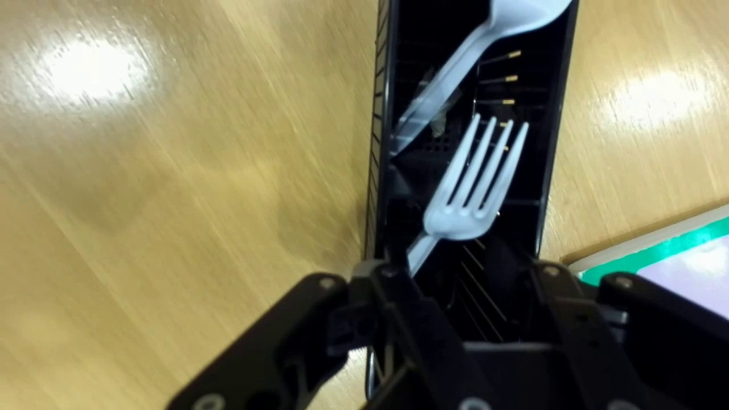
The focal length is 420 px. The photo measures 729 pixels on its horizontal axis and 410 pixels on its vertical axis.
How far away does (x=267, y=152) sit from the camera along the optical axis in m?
0.239

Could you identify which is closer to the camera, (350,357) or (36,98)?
(36,98)

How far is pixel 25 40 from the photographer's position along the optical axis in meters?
0.214

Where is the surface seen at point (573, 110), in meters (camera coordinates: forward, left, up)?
(0.254, -0.125, 0.059)

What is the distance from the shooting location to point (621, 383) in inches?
2.93

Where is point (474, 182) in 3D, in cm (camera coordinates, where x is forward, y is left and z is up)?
(14.2, -3.6, 0.8)

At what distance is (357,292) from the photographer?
0.406 feet

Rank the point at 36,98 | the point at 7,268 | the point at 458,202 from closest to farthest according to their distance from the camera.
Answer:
the point at 458,202
the point at 36,98
the point at 7,268

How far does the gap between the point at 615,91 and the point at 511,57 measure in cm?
12.8

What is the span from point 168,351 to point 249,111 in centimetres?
16.0

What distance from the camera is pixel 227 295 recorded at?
25.8 centimetres

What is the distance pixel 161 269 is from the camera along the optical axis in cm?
25.1

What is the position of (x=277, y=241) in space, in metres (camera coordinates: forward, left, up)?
(0.253, 0.055, -0.021)

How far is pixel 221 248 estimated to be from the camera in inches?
9.87

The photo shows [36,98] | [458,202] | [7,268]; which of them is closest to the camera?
[458,202]

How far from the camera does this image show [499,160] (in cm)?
13.6

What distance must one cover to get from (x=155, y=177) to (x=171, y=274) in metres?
0.059

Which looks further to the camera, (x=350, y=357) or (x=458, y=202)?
(x=350, y=357)

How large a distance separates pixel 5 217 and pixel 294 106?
174 millimetres

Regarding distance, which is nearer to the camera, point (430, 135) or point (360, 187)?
point (430, 135)

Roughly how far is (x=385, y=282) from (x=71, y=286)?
0.731ft

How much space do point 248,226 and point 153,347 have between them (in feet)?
0.329

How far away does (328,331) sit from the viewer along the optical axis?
4.54 inches
